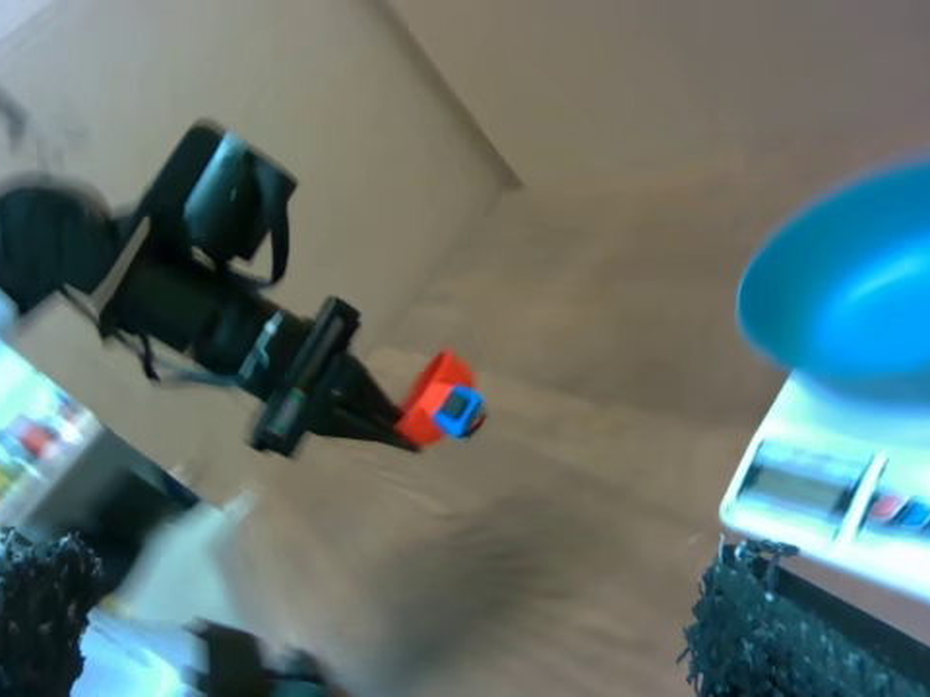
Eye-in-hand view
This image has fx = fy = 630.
In the approach direction, what's the distance between the fingertips and the white scale at (884, 484) in mm? Roughly is fine. Format: JSON
Answer: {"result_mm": 221}
Which way, and how far, should the hand shift sideways to be centered on the white scale at (884, 484) in mm? Roughly is fine. Format: JSON Use signs: + is right.
Answer: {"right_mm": 273}
